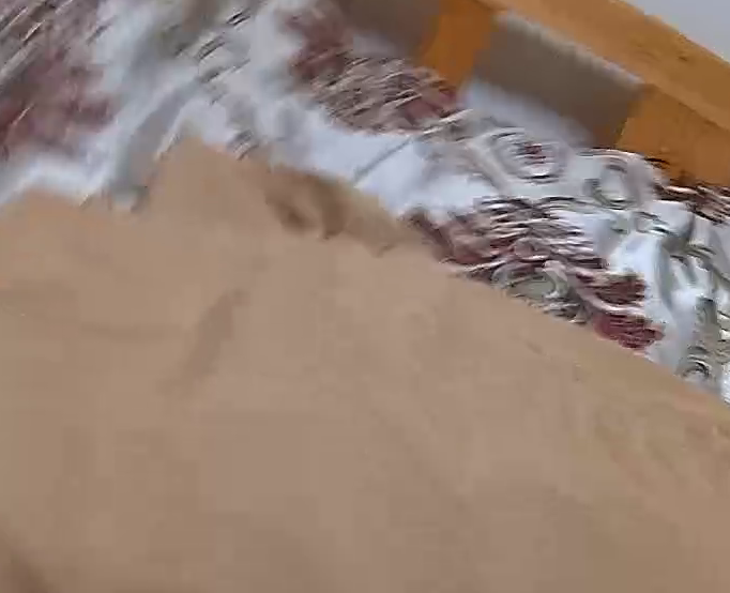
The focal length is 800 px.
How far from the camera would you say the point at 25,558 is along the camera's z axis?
7.29 inches

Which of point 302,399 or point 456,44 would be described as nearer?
point 302,399

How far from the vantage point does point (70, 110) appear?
40.6 centimetres

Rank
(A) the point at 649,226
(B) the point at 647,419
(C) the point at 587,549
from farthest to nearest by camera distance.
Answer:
(A) the point at 649,226, (B) the point at 647,419, (C) the point at 587,549

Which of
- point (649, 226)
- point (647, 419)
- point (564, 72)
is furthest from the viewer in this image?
point (564, 72)

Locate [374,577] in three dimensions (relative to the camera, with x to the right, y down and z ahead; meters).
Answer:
(0.003, 0.084, 0.229)

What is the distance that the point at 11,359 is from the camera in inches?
9.28

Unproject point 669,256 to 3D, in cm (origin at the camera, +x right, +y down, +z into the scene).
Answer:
(21.5, -3.7, 54.1)

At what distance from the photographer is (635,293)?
48.1cm

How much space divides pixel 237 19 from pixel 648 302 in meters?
0.337

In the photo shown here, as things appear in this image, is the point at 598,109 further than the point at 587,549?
Yes

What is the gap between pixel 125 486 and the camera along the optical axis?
0.218 metres

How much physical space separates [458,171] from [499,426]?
0.276 metres

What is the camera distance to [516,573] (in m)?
0.253

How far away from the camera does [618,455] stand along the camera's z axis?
32.3 cm

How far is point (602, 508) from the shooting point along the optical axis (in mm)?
293

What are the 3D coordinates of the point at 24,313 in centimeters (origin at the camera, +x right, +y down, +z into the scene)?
(-11.6, 0.1, 25.6)

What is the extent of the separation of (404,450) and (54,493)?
125 millimetres

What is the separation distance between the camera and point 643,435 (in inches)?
13.44

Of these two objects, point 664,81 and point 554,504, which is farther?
point 664,81

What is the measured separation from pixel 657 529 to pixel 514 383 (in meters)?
0.085

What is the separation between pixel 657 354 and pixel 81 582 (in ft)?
1.213

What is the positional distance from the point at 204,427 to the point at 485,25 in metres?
0.503
